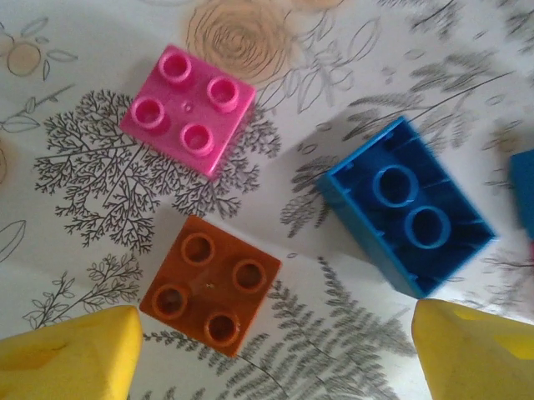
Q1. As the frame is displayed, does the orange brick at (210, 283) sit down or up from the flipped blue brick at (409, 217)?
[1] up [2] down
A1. 2

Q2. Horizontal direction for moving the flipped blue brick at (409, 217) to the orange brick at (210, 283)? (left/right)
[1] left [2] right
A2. 1

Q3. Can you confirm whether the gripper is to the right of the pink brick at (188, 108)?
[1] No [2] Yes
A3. 2

